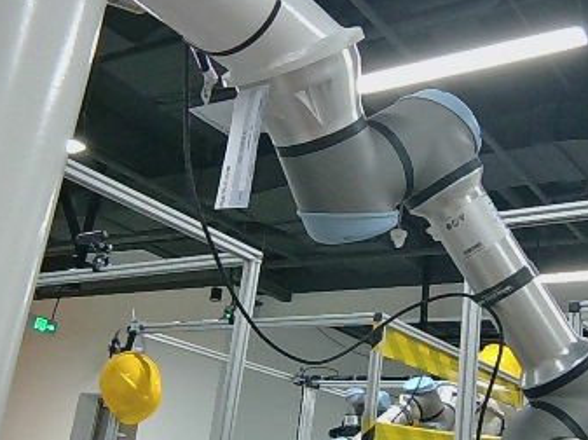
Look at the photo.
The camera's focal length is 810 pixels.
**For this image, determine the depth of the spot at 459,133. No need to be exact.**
It's about 1.02 meters away.

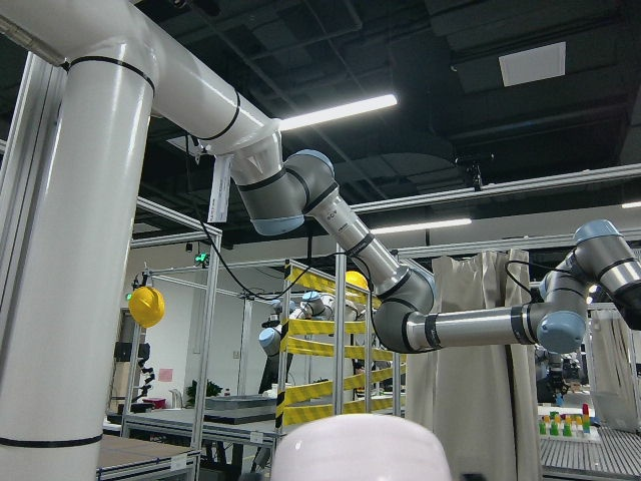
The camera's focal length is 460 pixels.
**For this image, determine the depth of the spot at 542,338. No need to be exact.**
It's about 0.86 meters away.

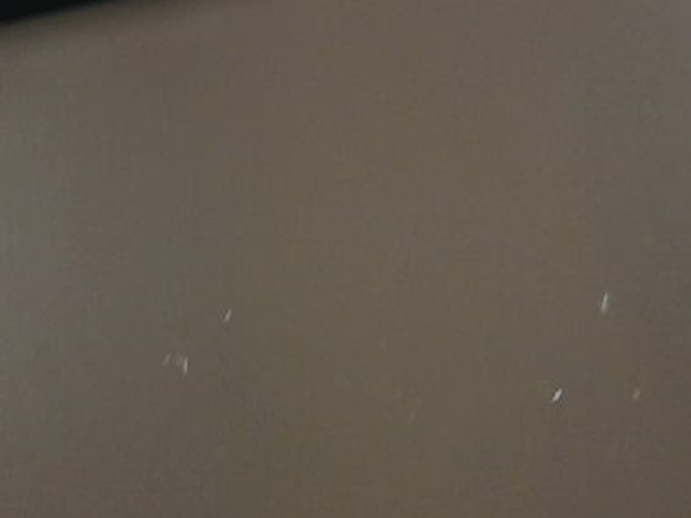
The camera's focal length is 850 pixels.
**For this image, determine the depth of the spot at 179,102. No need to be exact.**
It's about 0.39 meters away.

